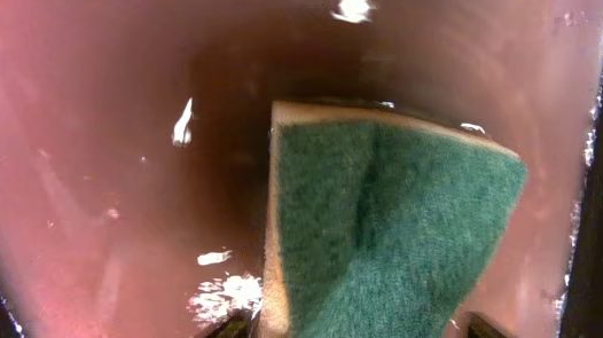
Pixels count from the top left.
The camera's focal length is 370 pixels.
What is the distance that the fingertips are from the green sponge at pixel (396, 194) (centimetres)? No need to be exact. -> 4 centimetres.
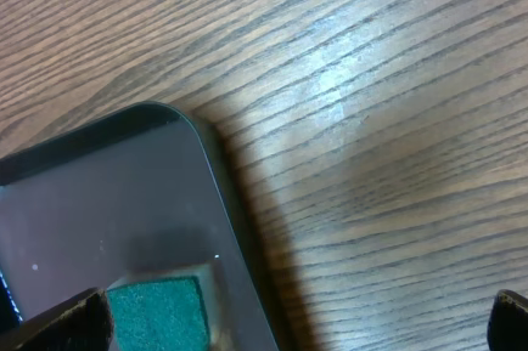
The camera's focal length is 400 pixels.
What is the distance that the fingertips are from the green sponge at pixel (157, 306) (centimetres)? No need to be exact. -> 14 centimetres.
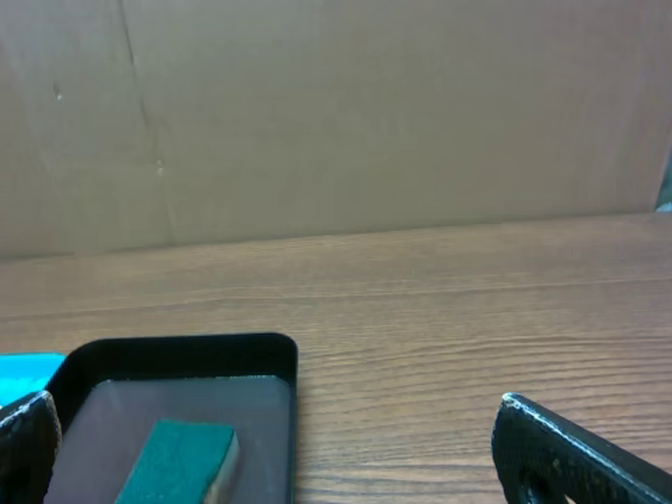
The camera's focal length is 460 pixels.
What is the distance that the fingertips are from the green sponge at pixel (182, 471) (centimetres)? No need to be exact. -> 20 centimetres.
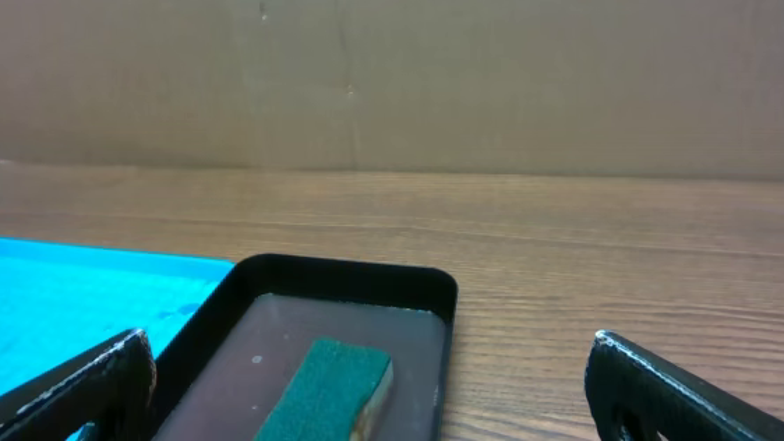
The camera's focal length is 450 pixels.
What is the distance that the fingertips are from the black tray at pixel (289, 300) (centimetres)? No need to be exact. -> 31 centimetres.
